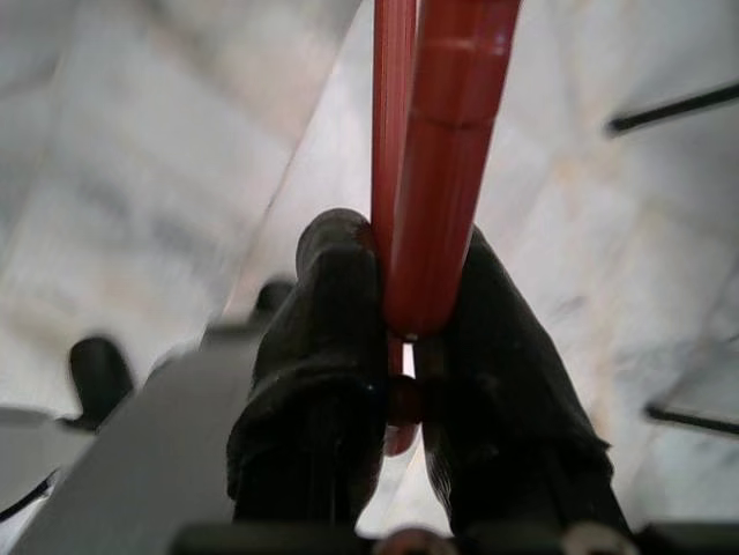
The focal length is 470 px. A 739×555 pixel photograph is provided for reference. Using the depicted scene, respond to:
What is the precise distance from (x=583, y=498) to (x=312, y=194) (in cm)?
54.8

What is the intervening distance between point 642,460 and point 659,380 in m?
0.12

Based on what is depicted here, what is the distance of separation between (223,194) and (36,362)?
1.041ft

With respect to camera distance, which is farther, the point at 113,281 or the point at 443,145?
the point at 113,281

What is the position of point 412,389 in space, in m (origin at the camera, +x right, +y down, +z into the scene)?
(0.006, 0.017, 0.068)

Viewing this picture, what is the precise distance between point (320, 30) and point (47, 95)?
1.082ft

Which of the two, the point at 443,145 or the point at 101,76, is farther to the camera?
the point at 101,76

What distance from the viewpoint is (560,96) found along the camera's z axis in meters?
0.60

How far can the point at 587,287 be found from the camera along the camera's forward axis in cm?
64.2

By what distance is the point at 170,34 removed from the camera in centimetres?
55.4

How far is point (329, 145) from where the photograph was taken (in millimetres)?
584

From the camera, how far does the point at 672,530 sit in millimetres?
68

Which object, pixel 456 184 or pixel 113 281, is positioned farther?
pixel 113 281

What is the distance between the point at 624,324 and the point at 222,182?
0.58 m

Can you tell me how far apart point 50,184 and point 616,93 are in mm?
723

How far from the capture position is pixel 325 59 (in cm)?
57.3

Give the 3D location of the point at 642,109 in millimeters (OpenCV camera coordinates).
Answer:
(366, -215, 625)

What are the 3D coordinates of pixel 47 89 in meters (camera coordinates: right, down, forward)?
(-0.376, -0.211, 0.547)

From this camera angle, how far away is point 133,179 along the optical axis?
0.57 metres

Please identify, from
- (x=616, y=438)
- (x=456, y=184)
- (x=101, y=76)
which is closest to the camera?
(x=456, y=184)

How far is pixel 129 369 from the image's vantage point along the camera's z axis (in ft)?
1.93

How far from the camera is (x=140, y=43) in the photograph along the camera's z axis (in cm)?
55.2

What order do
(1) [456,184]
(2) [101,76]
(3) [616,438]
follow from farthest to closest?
1. (3) [616,438]
2. (2) [101,76]
3. (1) [456,184]
